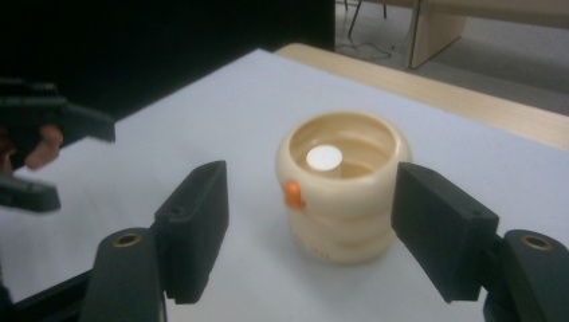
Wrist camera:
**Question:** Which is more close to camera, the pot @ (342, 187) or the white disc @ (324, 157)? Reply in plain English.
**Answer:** The closer one is the pot.

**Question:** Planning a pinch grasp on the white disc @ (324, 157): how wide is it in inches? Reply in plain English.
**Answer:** Somewhere near 1.0 inches.

